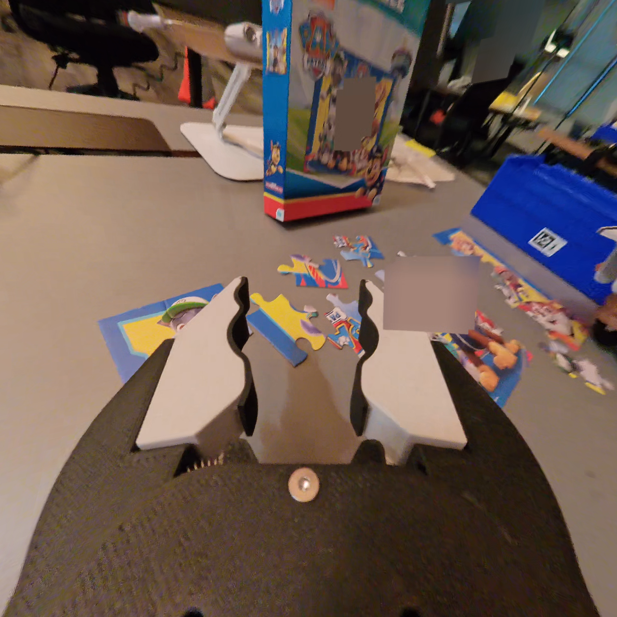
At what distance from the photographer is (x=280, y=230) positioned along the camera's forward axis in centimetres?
30.4

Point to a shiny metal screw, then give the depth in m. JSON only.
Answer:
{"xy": [303, 484], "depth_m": 0.052}

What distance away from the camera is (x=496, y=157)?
14.003 ft

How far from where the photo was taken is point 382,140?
0.330 meters

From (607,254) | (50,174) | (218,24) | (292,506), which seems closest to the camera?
(292,506)

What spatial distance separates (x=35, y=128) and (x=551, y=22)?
656.4 cm

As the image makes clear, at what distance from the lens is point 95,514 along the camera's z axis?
0.049m

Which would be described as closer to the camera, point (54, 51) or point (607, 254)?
point (607, 254)

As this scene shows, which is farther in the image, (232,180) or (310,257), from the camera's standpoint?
(232,180)

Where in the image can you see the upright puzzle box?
(334, 110)

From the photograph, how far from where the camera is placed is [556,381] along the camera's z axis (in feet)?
0.887

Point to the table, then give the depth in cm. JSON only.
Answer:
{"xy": [117, 233], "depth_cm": 23.1}

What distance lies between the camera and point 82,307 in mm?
181

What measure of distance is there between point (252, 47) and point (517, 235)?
49.4 cm

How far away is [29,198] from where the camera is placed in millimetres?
228

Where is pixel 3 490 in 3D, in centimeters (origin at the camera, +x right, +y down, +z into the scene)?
(-13.9, 8.3, 11.8)

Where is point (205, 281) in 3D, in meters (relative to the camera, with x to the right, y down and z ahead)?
(-0.090, -0.024, 0.226)

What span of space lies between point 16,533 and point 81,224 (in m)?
0.219

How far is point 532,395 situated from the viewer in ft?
0.817

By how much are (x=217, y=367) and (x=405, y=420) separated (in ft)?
0.184
